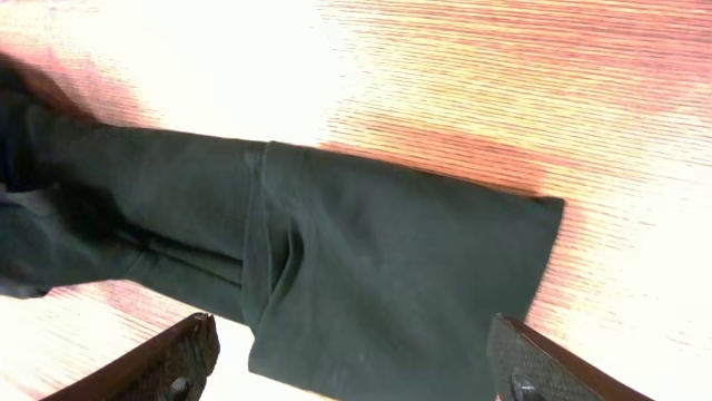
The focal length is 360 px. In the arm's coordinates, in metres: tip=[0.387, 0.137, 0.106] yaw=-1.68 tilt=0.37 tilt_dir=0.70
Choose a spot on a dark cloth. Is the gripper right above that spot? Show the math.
Dark cloth: pixel (364, 255)
Spot straight below the gripper: (406, 229)
Offset right in the picture ~ -0.023 m
Offset up in the picture ~ -0.018 m
Picture right, in the arm's axes = (cos(yaw), sin(yaw)) = (cos(-1.68), sin(-1.68)) = (-0.109, -0.994)
Picture up, in the arm's axes = (-sin(yaw), cos(yaw)) = (0.994, -0.109)
Move = offset right * picture right + offset up * picture up = -0.023 * (-0.109, -0.994) + (-0.018) * (0.994, -0.109) = (-0.015, 0.025) m
Goal = tip + move = (0.387, 0.137) + (-0.015, 0.025) = (0.372, 0.162) m
Distance to move = sqrt((-0.015)**2 + 0.025**2) = 0.029 m
Lined up (within 0.02 m)? 0.029 >= 0.02, so no
